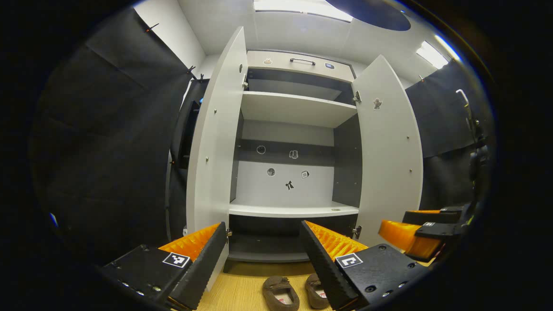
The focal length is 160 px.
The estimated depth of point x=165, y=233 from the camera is 74.8 cm.
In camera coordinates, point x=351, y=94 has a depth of 60.2 cm.
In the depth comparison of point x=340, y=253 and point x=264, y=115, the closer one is point x=340, y=253.
